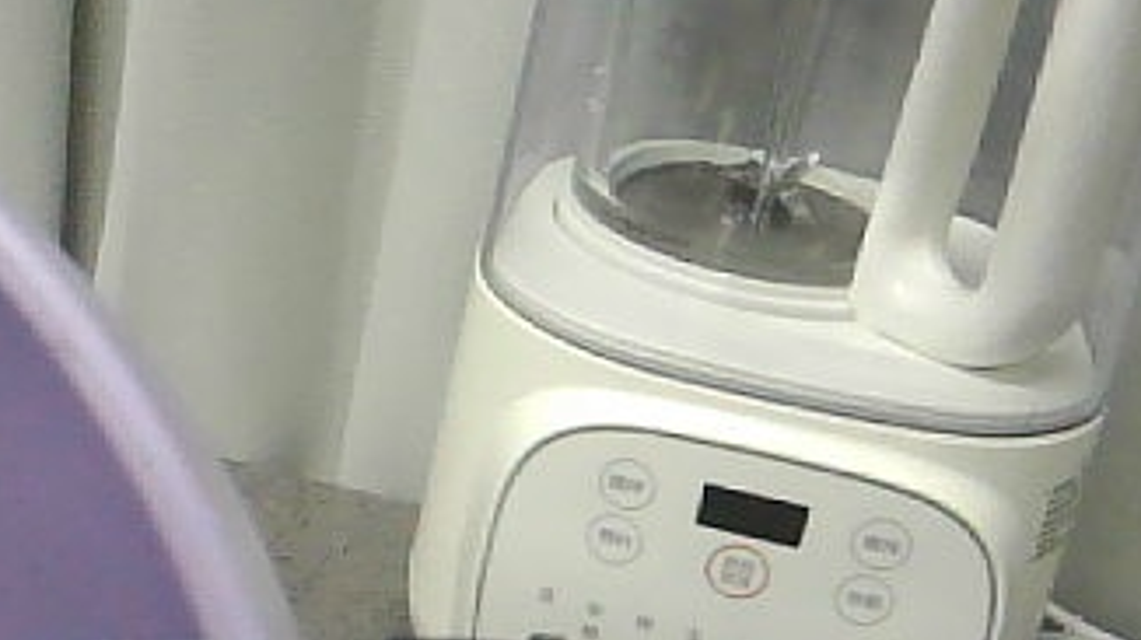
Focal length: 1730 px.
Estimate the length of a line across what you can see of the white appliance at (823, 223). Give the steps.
Physical span: about 19.8 cm
Opposite edges: (513, 141), (1125, 304)
Apparent span = sqrt((1125 - 513)^2 + (304 - 141)^2) = 633 px
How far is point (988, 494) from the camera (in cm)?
49.5
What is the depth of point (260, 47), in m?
0.70
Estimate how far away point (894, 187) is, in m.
0.53
